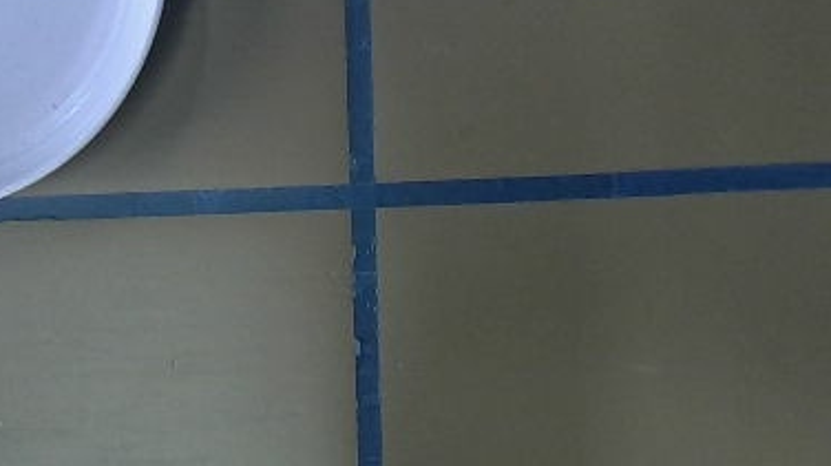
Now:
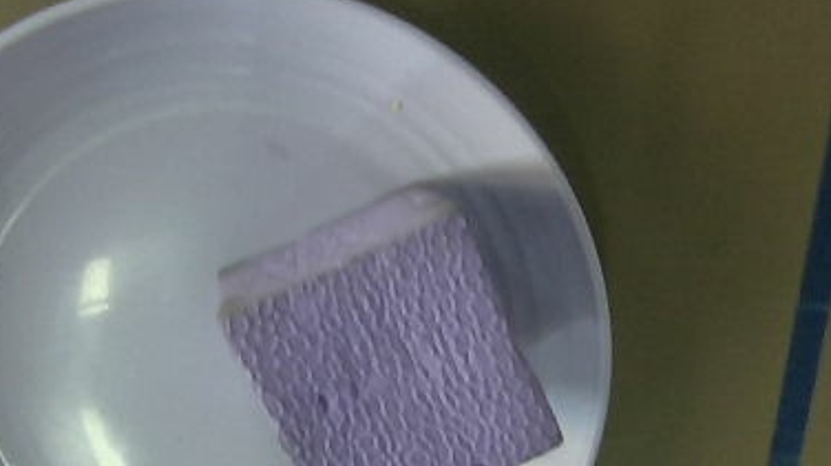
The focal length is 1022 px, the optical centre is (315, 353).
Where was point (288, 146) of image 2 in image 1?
out of view
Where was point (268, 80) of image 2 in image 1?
out of view
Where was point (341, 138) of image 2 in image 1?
out of view
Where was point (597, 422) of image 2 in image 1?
out of view
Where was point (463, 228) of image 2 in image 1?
out of view
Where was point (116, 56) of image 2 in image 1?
out of view
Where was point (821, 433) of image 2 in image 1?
out of view
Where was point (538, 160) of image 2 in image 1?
out of view
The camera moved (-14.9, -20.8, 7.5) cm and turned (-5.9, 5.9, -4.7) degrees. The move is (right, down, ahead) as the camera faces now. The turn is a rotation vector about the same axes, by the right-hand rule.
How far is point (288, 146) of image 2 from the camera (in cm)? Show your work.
Same point in image 1: out of view, so can't triangulate
Depth ≈ 26.7 cm
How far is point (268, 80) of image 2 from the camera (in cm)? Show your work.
Same point in image 1: out of view, so can't triangulate
Depth ≈ 26.0 cm
